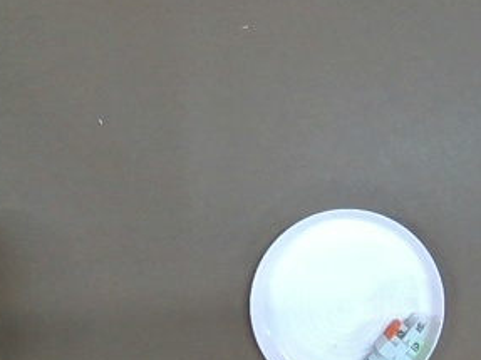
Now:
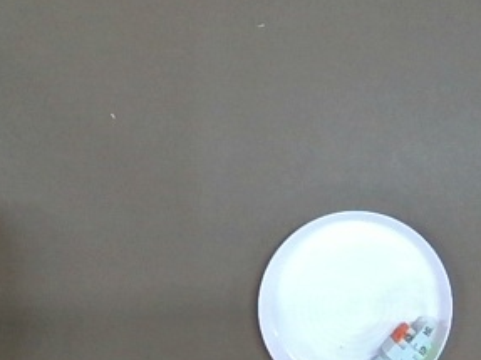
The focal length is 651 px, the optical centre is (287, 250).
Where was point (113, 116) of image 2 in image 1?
[101, 122]
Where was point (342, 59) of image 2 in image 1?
[327, 58]
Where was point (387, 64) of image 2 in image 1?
[373, 61]
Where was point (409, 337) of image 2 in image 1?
[402, 333]
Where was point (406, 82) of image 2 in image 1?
[392, 79]
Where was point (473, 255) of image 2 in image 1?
[464, 250]
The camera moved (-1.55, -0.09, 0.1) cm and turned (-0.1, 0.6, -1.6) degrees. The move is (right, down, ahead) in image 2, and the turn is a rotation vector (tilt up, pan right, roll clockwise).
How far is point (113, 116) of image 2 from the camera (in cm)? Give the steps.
Match in image 1: (101, 122)
Lens distortion: small
With the camera's turn undone = (101, 122) rotated by (0.1, -0.6, 1.6) degrees = (97, 115)
Parallax in x = 97 − 113 = -16 px
Pixels from centre = 97 − 287 = -190 px
Depth = (focal length × move right − pixels from centre × move ahead) / parallax = (651 × (-1.55) − (-190) × 0.1) / (-16) = (-1009.05 − (-19)) / (-16) = -990.05 / (-16) = 61.9 cm
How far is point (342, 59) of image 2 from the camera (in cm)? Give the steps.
Match in image 1: (327, 58)
Lens distortion: small
With the camera's turn undone = (327, 58) rotated by (0.1, -0.6, 1.6) degrees = (326, 58)
Parallax in x = 326 − 342 = -16 px
Pixels from centre = 326 − 287 = 39 px
Depth = (focal length × move right − pixels from centre × move ahead) / parallax = (651 × (-1.55) − 39 × 0.1) / (-16) = (-1009.05 − 3.9) / (-16) = -1012.95 / (-16) = 63.3 cm
